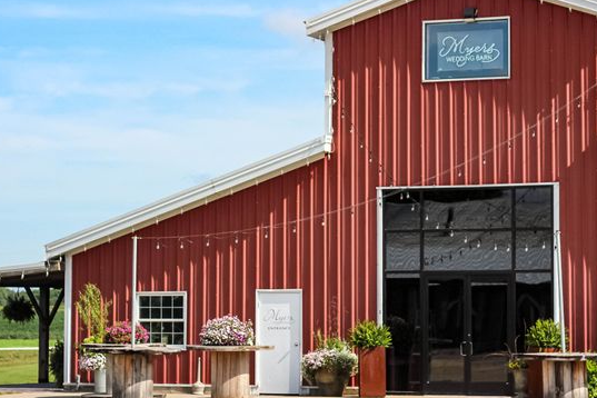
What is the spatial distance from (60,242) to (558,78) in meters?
10.5

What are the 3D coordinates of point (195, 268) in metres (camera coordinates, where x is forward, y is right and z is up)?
(28.70, -2.03, -1.37)

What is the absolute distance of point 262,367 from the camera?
28135 millimetres

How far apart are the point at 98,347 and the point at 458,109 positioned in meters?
8.51

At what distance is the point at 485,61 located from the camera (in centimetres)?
2707

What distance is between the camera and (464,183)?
88.9 feet

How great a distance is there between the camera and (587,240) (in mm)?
26072

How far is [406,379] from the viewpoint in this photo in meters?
27.3

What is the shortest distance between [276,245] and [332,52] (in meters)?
3.91

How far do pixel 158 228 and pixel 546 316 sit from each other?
26.0 ft

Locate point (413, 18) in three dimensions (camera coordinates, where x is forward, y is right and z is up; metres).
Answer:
(27.72, 2.19, 3.46)

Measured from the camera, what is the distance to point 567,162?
26.5 meters

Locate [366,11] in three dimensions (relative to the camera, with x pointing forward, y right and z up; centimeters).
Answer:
(2785, 130, 360)

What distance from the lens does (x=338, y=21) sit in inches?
1103

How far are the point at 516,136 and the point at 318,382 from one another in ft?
19.3

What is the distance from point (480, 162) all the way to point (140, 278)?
7.22m

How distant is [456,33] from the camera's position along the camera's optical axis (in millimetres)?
27291

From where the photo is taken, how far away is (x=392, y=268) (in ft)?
89.9
